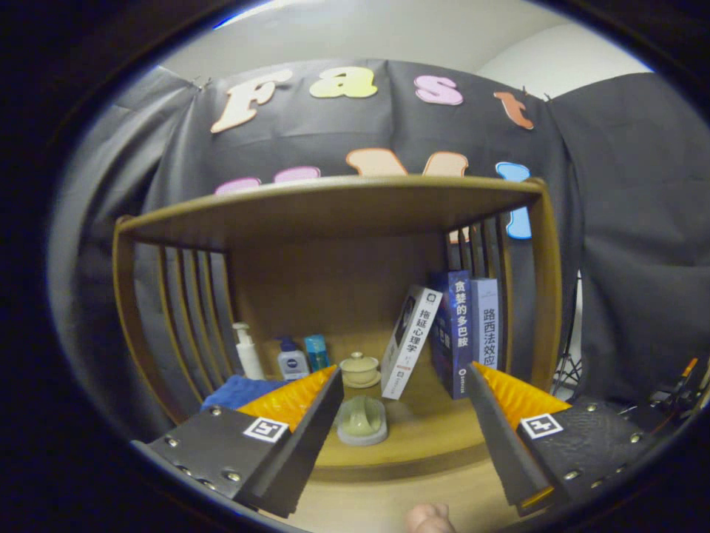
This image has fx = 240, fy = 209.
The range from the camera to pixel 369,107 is 0.600 metres.
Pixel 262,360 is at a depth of 0.546 metres.
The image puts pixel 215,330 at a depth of 0.438 metres.
